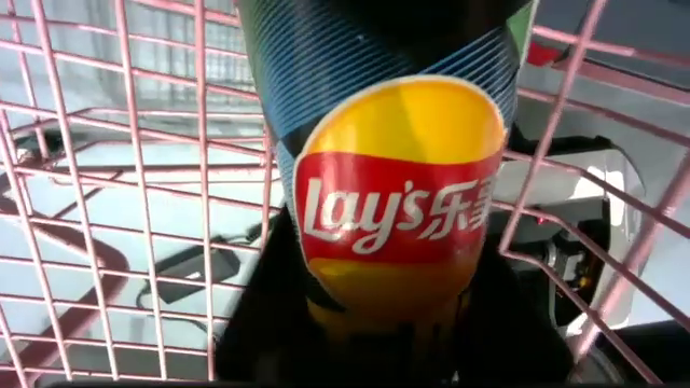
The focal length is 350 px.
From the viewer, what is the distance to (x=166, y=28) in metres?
0.53

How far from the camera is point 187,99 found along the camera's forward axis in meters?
0.57

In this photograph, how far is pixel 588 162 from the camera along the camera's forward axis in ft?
1.88

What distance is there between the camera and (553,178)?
586 mm

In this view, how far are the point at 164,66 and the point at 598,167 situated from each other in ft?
2.39

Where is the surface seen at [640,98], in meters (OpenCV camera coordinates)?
(0.558, -0.191, 0.660)

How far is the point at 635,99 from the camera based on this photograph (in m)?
0.66

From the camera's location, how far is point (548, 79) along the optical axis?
0.63 metres

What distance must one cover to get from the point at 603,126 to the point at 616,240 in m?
0.22

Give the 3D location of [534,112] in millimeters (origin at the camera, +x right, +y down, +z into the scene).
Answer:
(346, -160, 642)

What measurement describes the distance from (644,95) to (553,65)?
0.667ft

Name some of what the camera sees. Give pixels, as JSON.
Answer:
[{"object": "can", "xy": [399, 205]}]

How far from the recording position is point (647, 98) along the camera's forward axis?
661mm

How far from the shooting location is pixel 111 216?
68.4cm

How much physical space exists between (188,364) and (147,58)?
844 millimetres
